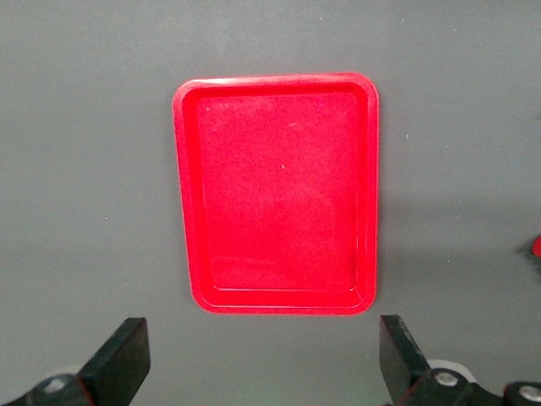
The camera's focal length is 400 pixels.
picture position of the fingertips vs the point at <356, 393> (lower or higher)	Higher
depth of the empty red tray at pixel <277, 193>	55.6 cm
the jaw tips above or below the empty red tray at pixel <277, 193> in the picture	Below
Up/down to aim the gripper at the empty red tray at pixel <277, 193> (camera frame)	Up
